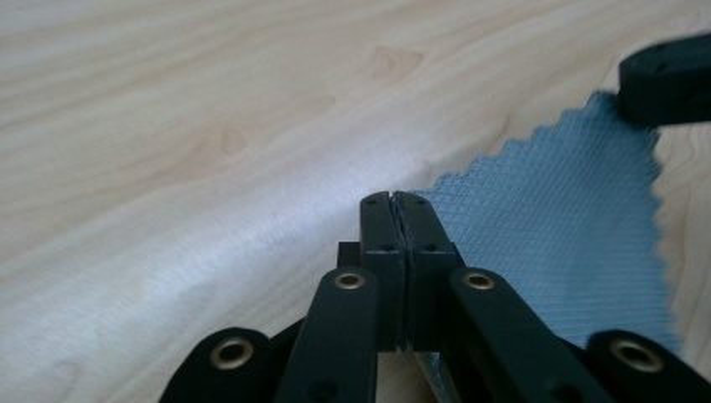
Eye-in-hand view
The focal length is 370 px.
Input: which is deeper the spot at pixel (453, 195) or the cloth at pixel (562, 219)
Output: the cloth at pixel (562, 219)
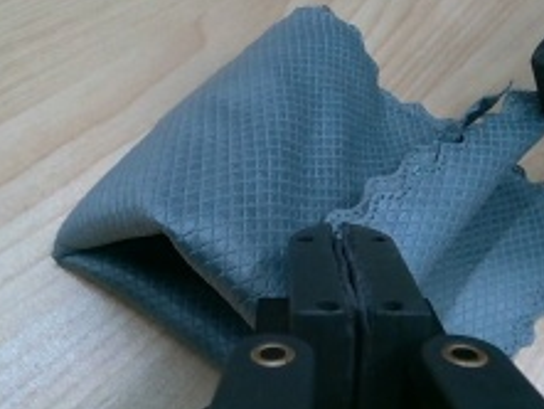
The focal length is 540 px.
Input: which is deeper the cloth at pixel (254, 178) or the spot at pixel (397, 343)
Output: the cloth at pixel (254, 178)
